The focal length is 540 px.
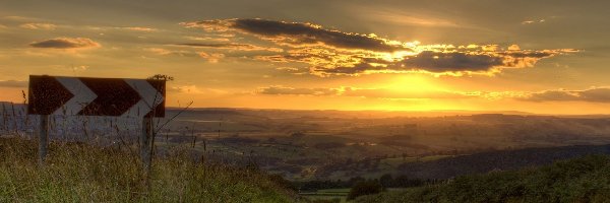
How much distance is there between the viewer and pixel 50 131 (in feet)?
33.4

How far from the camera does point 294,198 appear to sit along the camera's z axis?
1595 centimetres

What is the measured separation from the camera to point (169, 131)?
932 cm

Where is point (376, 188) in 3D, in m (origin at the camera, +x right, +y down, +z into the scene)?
(5.52, 6.69, 41.81)

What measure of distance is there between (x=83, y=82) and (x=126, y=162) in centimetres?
223

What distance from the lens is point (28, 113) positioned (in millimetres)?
9852

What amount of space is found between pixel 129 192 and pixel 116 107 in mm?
2916

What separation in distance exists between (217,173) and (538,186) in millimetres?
9321

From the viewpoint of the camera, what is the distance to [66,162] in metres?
8.88

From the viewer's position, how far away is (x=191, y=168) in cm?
980

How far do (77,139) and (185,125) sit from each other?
6.26ft

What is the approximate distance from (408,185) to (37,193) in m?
70.9

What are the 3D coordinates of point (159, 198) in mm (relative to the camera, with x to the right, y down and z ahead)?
(-1921, 1279, 7152)

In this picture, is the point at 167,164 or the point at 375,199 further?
the point at 375,199

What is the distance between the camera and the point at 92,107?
32.9 feet

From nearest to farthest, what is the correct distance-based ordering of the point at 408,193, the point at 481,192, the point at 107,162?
the point at 107,162 < the point at 481,192 < the point at 408,193

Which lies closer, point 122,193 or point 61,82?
point 122,193

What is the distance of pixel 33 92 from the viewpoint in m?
9.96

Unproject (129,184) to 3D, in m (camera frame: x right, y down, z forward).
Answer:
(-2.66, 1.26, 8.25)

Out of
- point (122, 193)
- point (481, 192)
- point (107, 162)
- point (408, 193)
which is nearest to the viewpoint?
point (122, 193)

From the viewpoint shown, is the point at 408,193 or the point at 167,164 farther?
the point at 408,193

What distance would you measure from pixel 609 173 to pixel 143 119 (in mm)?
11397

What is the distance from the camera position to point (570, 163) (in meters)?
15.6
